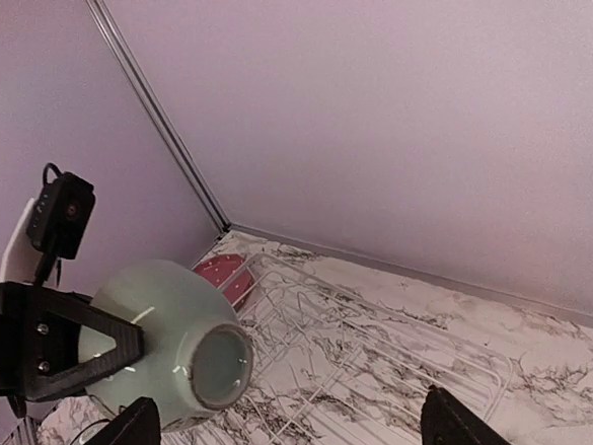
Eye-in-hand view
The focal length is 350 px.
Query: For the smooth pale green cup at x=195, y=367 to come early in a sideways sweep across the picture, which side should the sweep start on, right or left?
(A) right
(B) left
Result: (B)
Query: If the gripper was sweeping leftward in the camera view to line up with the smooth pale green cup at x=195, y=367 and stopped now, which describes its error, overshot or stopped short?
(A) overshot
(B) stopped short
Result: (B)
